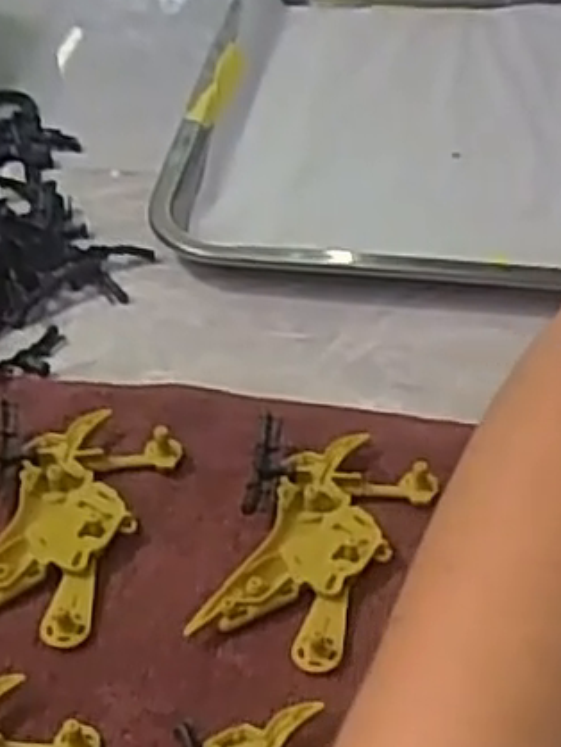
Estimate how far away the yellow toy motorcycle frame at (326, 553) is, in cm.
40.5
